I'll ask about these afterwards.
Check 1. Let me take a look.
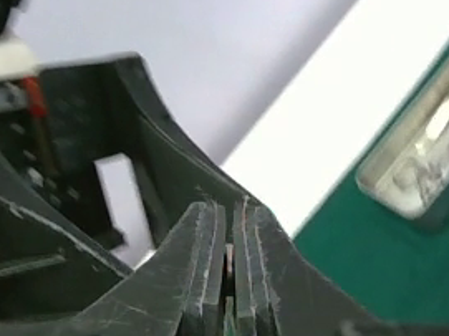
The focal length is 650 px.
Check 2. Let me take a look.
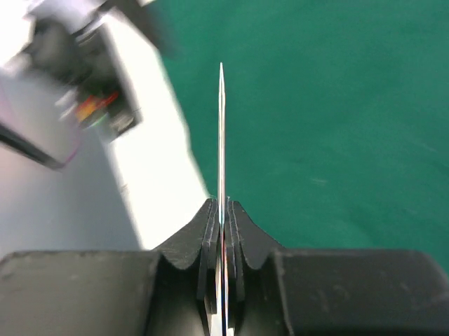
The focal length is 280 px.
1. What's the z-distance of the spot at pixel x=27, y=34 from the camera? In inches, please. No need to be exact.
About 13 in from the camera.
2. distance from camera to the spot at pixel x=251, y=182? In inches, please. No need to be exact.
Somewhere near 15 in.
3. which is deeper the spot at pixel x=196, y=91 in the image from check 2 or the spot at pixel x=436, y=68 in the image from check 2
It would be the spot at pixel x=196, y=91 in the image from check 2.
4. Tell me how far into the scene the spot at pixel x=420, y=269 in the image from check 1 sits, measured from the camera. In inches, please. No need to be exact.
20 in or so.
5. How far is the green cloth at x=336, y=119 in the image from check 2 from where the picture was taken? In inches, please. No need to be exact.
13 in, roughly.
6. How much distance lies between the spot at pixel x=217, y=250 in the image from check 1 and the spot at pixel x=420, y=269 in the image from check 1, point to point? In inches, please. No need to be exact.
17 in
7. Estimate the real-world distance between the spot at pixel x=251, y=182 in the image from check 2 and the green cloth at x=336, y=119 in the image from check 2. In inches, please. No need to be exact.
Around 5 in.
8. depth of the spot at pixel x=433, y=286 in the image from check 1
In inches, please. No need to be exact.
Close to 20 in.
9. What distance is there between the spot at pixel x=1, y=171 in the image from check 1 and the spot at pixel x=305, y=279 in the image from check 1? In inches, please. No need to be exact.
approx 7 in
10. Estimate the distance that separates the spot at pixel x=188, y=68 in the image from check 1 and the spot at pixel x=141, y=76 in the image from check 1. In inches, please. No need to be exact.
Roughly 18 in in a straight line.
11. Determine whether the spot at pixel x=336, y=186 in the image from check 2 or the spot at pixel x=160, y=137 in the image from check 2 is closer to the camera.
The spot at pixel x=336, y=186 in the image from check 2 is closer.
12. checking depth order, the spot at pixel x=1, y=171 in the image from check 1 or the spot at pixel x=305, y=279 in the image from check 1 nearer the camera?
the spot at pixel x=305, y=279 in the image from check 1
